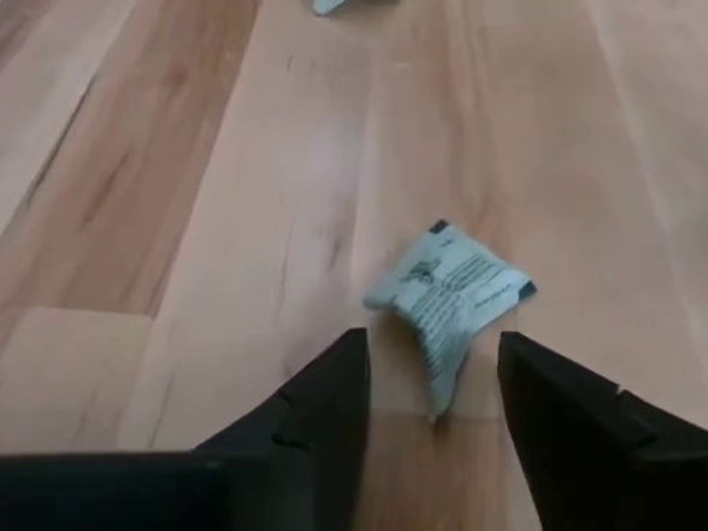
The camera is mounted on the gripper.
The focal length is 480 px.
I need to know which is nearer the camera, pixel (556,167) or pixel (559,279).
pixel (559,279)
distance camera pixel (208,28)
0.177 metres.
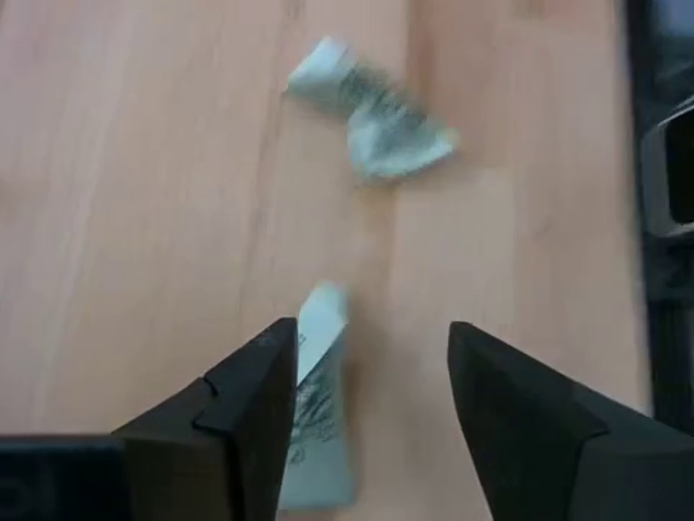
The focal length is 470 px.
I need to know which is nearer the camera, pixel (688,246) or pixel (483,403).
pixel (483,403)
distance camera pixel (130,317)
0.131 metres.
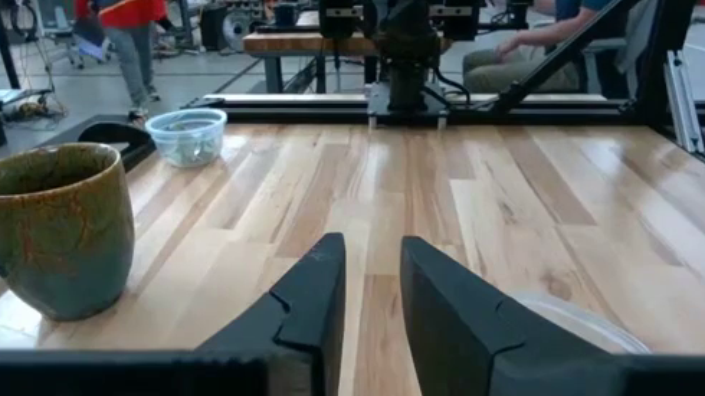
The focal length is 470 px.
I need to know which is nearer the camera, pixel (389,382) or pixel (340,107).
pixel (389,382)
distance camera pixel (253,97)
0.831 metres.
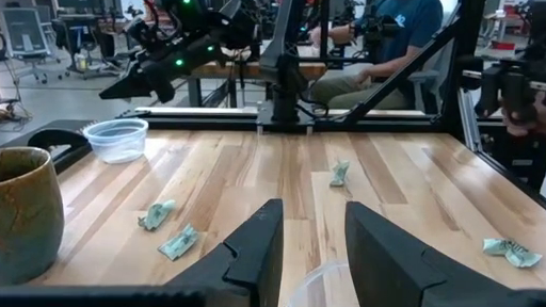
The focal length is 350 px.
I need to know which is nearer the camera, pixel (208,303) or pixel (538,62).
pixel (208,303)
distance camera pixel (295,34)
0.701 metres.
